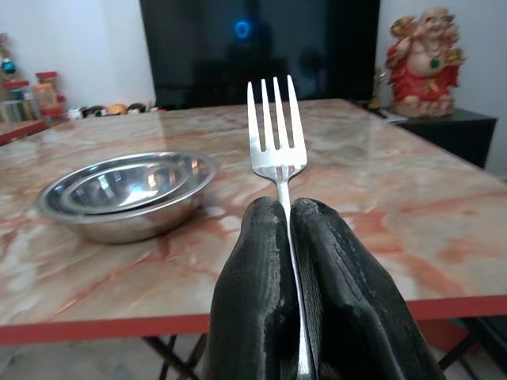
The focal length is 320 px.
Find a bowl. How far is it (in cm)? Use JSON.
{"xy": [127, 195], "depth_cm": 32.8}
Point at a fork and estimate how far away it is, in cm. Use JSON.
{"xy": [279, 160], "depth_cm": 12.9}
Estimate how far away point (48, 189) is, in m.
0.309
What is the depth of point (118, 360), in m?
1.030
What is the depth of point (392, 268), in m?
0.238
